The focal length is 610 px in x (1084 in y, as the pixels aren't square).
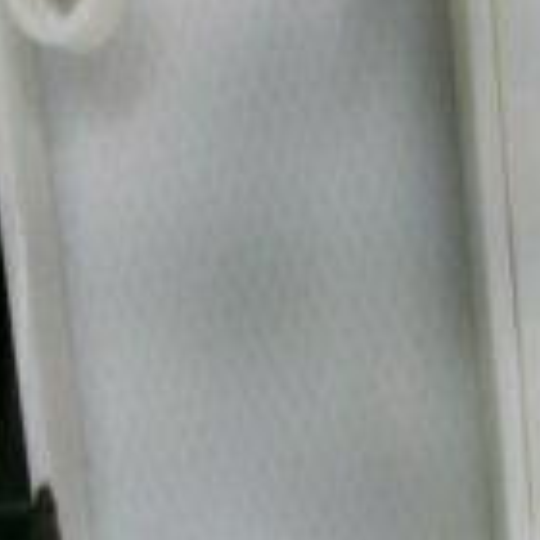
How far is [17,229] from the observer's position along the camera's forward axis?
193 mm

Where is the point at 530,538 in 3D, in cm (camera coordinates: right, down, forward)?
(7.9, 4.6, 18.7)

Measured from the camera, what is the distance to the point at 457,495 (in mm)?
213

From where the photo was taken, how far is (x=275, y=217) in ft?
0.690

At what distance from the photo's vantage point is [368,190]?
207 millimetres

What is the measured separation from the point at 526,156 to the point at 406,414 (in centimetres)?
6.5

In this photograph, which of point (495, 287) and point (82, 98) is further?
point (82, 98)

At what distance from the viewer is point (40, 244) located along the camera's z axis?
204 mm

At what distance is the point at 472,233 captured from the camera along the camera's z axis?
0.657 feet

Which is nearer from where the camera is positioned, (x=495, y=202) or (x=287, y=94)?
(x=495, y=202)

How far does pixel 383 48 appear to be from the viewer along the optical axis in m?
0.203

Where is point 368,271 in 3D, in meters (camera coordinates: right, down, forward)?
(0.034, 0.000, 0.210)

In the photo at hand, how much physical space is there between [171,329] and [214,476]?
33mm

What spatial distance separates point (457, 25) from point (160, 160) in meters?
0.102

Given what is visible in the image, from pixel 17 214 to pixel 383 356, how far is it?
12.3 centimetres

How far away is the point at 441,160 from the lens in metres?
0.204

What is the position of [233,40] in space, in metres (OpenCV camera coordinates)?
(-0.013, -0.044, 0.207)

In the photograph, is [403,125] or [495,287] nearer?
[495,287]

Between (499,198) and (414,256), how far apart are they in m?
0.035

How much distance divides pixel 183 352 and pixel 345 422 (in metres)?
0.059

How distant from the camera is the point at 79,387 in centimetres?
22.1
